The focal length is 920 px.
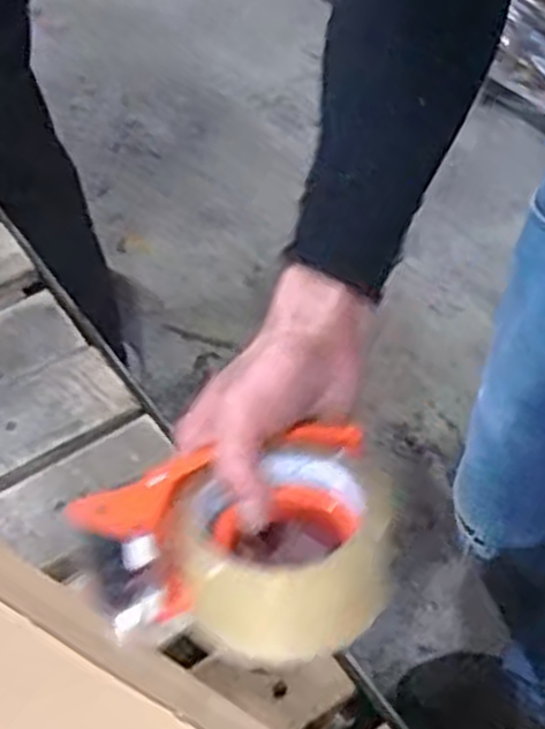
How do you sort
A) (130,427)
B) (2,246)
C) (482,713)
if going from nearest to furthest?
(130,427), (2,246), (482,713)

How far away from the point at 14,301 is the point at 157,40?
141.5 cm

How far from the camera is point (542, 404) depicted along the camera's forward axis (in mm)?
662

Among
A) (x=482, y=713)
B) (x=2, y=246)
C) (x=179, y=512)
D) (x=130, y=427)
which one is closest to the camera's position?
(x=179, y=512)

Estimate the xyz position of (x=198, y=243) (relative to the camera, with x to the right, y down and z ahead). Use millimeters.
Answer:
(-138, -229, 1729)

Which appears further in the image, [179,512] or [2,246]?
[2,246]

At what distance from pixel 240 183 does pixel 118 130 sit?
12.17 inches

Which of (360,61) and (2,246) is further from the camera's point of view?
(2,246)

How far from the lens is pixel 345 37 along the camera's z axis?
0.466m

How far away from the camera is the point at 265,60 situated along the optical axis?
2.027 metres

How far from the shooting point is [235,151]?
1873 millimetres

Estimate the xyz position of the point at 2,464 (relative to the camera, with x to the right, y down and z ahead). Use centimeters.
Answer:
(-21.7, 7.9, 75.8)

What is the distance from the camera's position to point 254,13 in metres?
2.126

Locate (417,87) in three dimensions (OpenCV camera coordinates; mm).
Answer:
(77, -148, 478)

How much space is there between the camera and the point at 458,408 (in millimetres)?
1454

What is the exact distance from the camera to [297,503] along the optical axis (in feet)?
1.554

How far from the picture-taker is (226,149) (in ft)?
6.156

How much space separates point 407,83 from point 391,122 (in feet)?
0.072

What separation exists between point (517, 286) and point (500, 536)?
0.763ft

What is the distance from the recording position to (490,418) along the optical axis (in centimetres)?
70.5

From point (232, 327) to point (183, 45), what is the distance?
829 mm

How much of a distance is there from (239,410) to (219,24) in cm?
187.9
